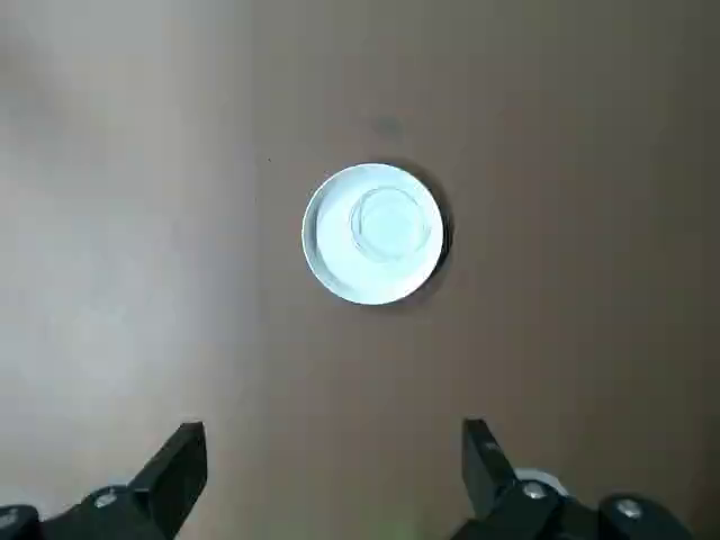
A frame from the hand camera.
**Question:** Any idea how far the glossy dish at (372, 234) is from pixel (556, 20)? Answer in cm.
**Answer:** about 35.1 centimetres

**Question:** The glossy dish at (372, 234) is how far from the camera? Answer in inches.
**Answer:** about 23.0 inches

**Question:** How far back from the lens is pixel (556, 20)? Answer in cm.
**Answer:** about 53.8 centimetres

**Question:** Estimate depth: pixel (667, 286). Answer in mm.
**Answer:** about 584 millimetres

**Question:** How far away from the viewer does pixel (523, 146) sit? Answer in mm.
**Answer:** about 563 millimetres

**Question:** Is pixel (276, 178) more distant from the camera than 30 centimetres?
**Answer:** yep

